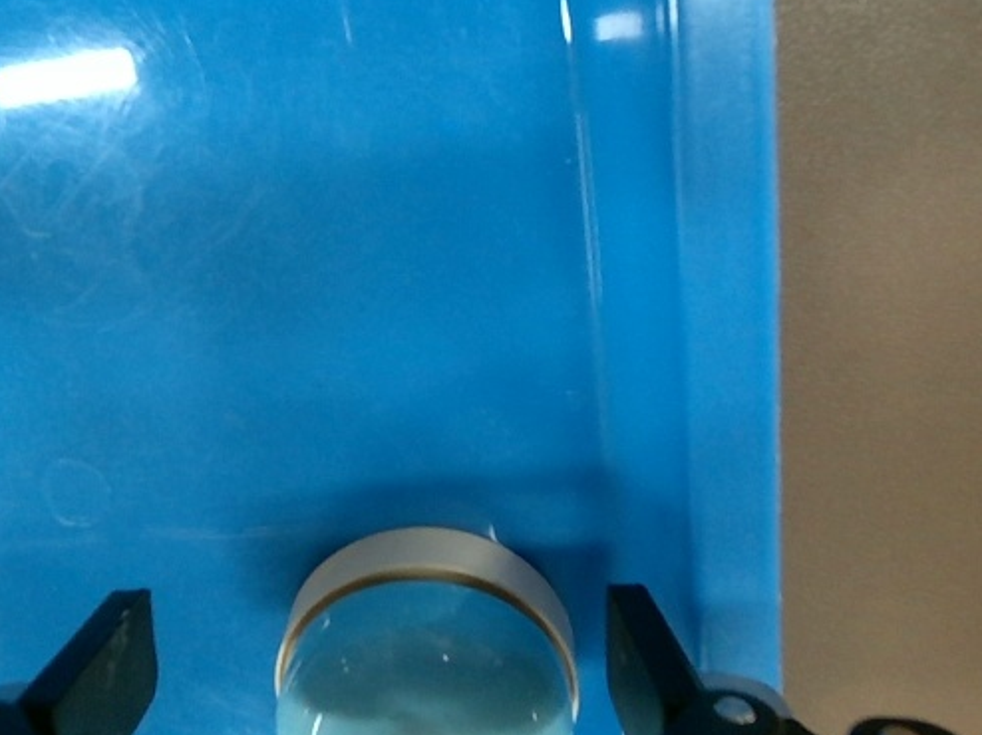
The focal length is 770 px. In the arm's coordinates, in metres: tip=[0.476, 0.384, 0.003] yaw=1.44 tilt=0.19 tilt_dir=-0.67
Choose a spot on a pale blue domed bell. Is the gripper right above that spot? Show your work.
Pale blue domed bell: at (426, 664)
Where the gripper would land: (379, 600)
Error right in the picture ~ 0.012 m
Error up in the picture ~ 0.006 m (measured in the arm's xy plane; from this camera angle, the point appears below the landing spot)
Picture right, in the arm's axes = (cos(yaw), sin(yaw)) = (cos(1.44), sin(1.44)) = (0.130, 0.991)
Picture up, in the arm's axes = (-sin(yaw), cos(yaw)) = (-0.991, 0.130)
Move = error right * picture right + error up * picture up = 0.012 * (0.130, 0.991) + 0.006 * (-0.991, 0.130) = (-0.004, 0.013) m
New position = tip + move = (0.476, 0.384) + (-0.004, 0.013) = (0.472, 0.397) m
Length of the move = sqrt((-0.004)**2 + 0.013**2) = 0.014 m
Lined up (within 0.02 m)? 0.014 < 0.02, so yes
